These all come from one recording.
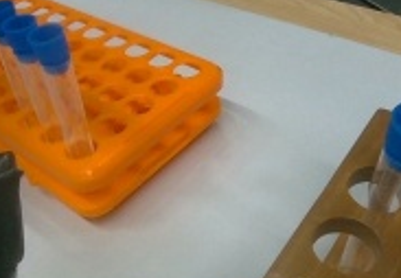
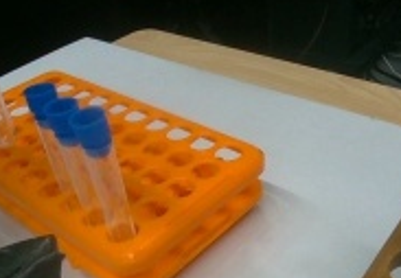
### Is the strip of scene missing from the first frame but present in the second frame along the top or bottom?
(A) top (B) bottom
A

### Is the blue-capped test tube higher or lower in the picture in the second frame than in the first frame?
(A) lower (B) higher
A

